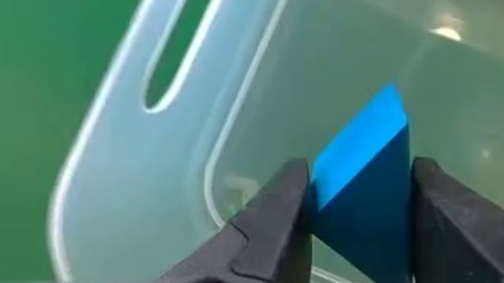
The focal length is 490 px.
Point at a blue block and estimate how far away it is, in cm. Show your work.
Pixel: (361, 169)
Edges: (315, 198), (410, 196)
Apparent size = sqrt((410 - 315)**2 + (198 - 196)**2) = 95 px
True size ~ 1.8 cm
Distance = focal length * true size / apparent size = 490 * 1.8 / 95 = 9.3 cm
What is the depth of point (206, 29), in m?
0.183
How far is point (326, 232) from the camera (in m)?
0.091
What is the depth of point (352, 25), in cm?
18.5
